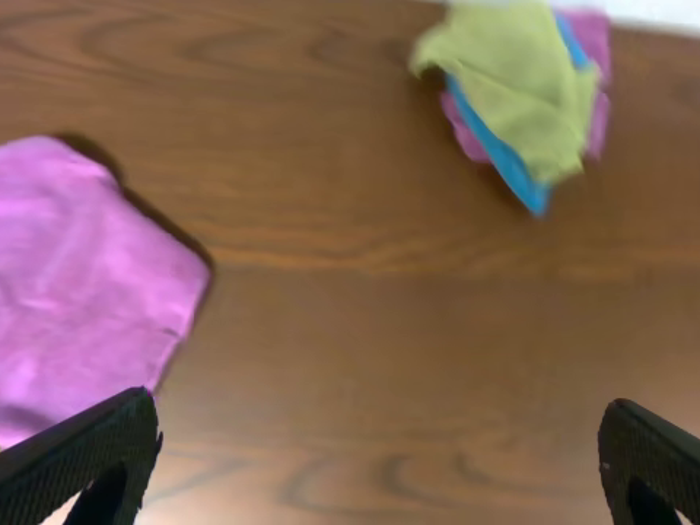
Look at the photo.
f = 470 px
1. what is distance of pixel x=37, y=496 to the camera
6.5 centimeters
2. Please report the distance between the lens and pixel x=216, y=429.
44.9 centimeters
3. Depth to pixel x=432, y=394, please.
47.8 centimeters
4. Give an estimate of the distance between pixel x=442, y=487 and pixel x=37, y=496.
45.7 centimeters
5. Please tell me the depth of pixel x=137, y=187 as seen from the camera.
48.9 centimeters
6. What's the distance from my viewpoint to pixel x=442, y=487?
45.9 centimeters
